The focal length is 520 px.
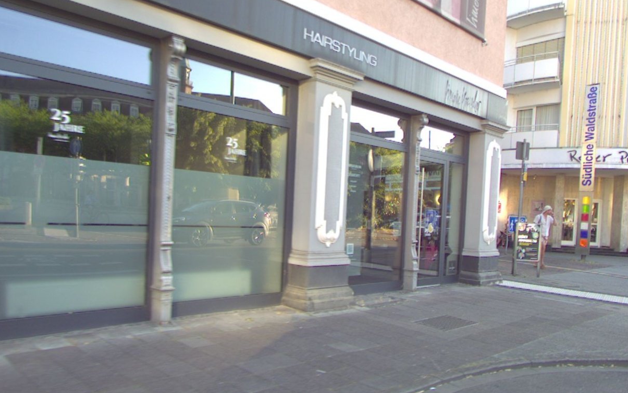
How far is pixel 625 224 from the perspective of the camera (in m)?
24.2

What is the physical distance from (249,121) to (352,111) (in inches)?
101

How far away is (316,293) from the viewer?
690 centimetres

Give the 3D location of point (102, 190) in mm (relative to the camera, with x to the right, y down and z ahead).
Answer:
(-2145, -62, 5114)

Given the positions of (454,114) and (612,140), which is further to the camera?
(612,140)

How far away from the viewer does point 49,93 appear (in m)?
8.37

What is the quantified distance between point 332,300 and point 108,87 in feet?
12.8

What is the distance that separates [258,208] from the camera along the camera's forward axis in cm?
693

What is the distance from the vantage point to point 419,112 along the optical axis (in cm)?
921

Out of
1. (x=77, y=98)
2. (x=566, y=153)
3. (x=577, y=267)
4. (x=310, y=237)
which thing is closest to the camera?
(x=310, y=237)

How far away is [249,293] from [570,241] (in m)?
22.5

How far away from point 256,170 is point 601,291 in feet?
24.9

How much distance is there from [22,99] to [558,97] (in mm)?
23271

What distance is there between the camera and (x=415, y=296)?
27.4 ft

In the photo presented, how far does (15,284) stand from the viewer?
15.1ft

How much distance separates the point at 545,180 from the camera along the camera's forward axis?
26466 millimetres

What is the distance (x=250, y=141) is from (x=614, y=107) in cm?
2251

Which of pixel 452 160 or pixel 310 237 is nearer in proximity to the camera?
pixel 310 237

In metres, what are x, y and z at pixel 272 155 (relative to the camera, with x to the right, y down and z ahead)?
(-0.61, -0.56, 7.42)

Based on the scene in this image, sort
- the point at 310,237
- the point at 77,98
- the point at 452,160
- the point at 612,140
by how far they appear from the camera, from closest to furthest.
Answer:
the point at 310,237, the point at 77,98, the point at 452,160, the point at 612,140

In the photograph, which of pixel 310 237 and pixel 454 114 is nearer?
pixel 310 237

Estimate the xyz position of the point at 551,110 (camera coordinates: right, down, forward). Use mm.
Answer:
(11161, -3857, 25679)

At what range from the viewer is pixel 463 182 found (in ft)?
36.1
